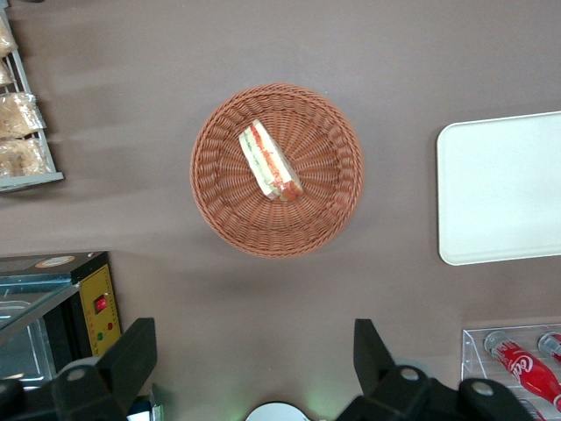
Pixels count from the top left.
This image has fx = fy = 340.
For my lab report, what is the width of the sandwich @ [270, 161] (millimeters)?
54
